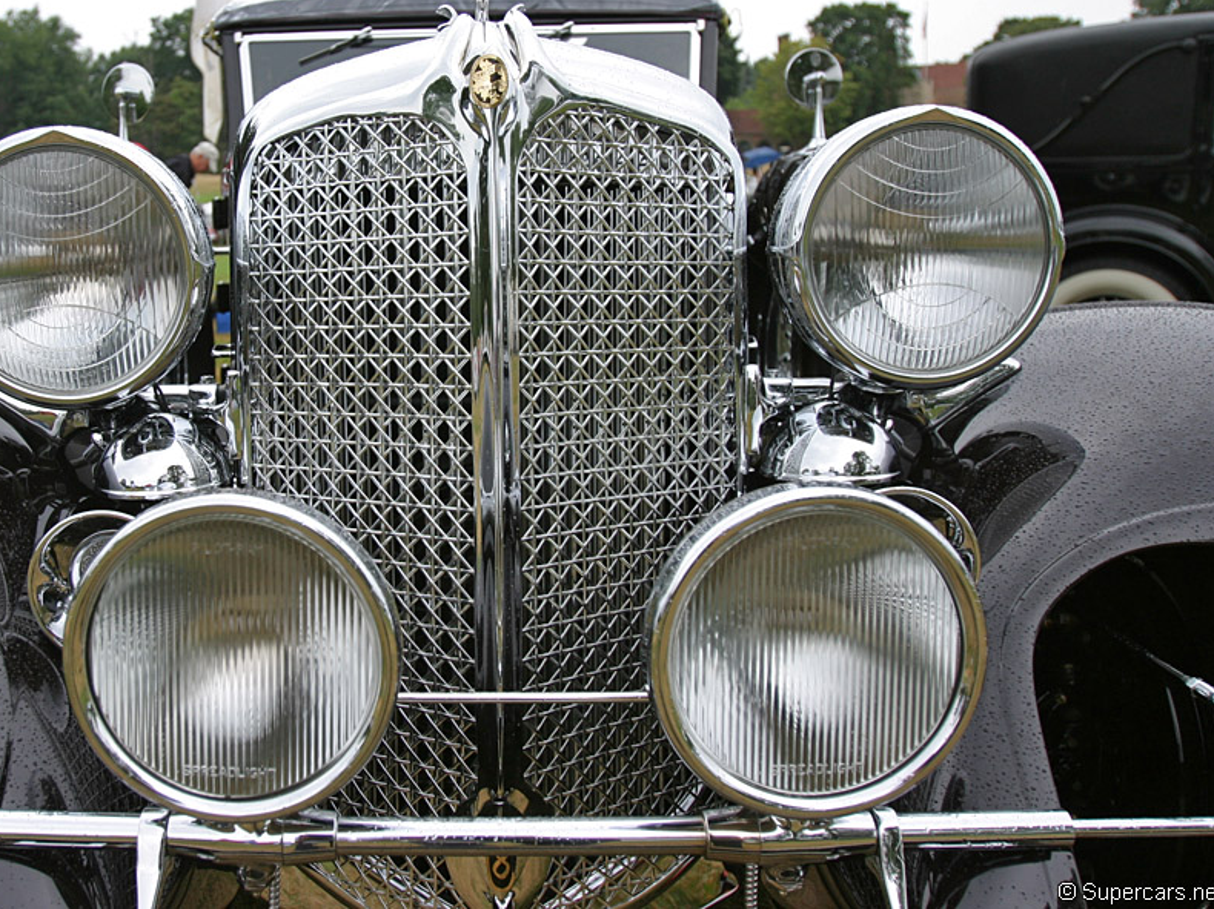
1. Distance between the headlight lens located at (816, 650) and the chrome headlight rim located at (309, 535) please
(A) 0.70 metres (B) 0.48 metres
B
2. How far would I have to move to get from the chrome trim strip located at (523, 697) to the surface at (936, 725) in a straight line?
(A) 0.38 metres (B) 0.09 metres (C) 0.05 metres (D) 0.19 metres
A
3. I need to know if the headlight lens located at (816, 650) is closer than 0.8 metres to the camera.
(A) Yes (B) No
B
